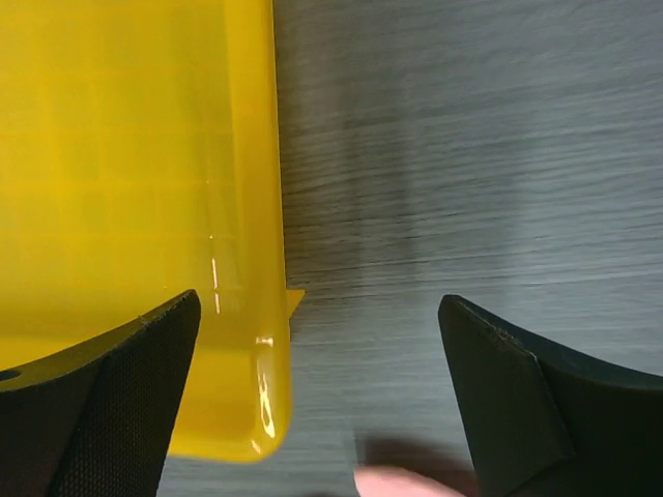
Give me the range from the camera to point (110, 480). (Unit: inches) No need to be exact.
3

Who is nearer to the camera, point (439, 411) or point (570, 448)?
point (570, 448)

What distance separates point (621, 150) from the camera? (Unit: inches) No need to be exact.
6

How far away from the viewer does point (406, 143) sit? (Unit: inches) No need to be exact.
7

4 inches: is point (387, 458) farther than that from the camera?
Yes.

